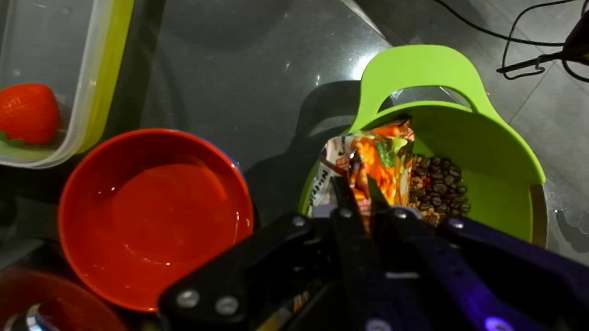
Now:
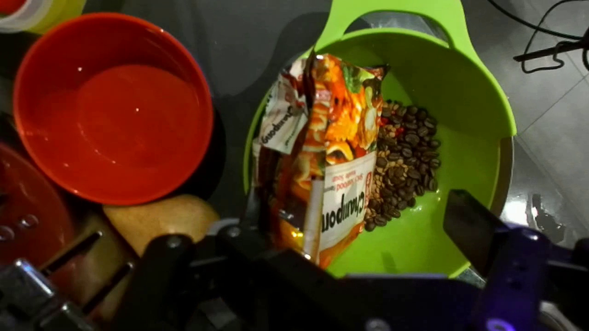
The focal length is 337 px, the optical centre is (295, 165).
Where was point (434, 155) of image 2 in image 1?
[463, 200]
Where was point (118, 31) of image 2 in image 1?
[148, 141]
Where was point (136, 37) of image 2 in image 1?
[166, 143]
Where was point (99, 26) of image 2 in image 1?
[130, 142]
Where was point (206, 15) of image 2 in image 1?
[224, 104]
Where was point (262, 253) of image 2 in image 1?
on the gripper
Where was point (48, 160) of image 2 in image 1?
[98, 280]
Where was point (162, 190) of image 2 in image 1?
hidden
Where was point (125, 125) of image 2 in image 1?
[161, 223]
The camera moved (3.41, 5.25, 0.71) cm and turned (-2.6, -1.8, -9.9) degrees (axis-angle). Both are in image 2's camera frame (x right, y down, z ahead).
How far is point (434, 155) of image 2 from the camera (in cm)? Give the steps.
Same point in image 1: (463, 200)
Lens distortion: small
Without the rotation = (463, 200) rotated by (2.6, 1.8, 9.9) degrees = (468, 215)
Shift in y = 215 - 155 = 60 px
Pixels from centre = 215 - 165 = 50 px
Depth = (focal length · move down - pixels from centre · move ahead) / shift = (337 · 5.25 - 50 · 0.71) / 60 = (1769.25 - 35.5) / 60 = 1733.75 / 60 = 28.9 cm
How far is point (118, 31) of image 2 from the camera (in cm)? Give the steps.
Same point in image 1: (148, 141)
Lens distortion: small
Without the rotation = (148, 141) rotated by (2.6, 1.8, 9.9) degrees = (167, 102)
Shift in y = 102 - 31 = 71 px
Pixels from centre = 102 - 165 = -63 px
Depth = (focal length · move down - pixels from centre · move ahead) / shift = (337 · 5.25 - (-63) · 0.71) / 71 = (1769.25 - (-44.73)) / 71 = 1813.98 / 71 = 25.5 cm
